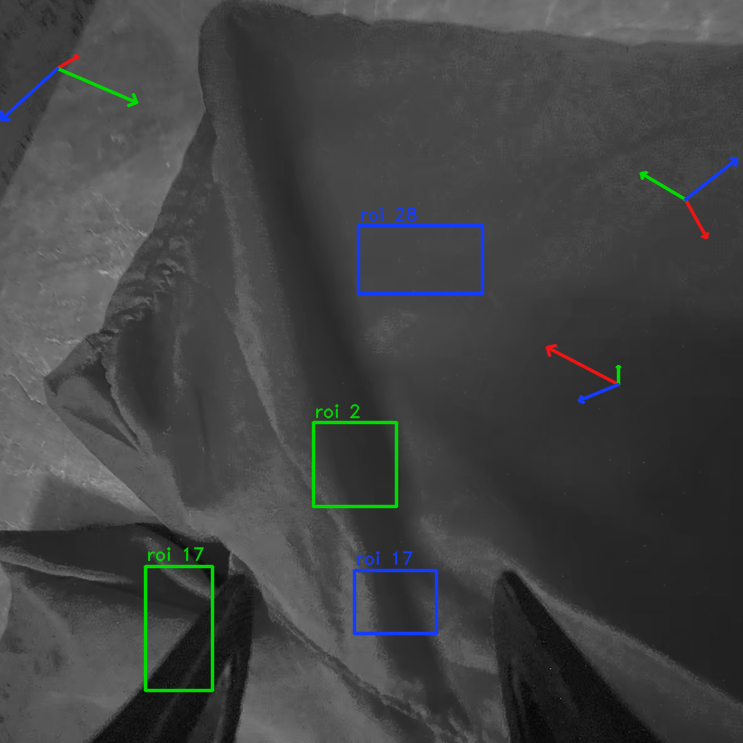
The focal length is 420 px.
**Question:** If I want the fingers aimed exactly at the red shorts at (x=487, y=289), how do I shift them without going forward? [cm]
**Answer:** right: 5.2 cm; up: 3.4 cm

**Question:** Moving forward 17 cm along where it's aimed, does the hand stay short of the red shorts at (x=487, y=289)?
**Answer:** nope

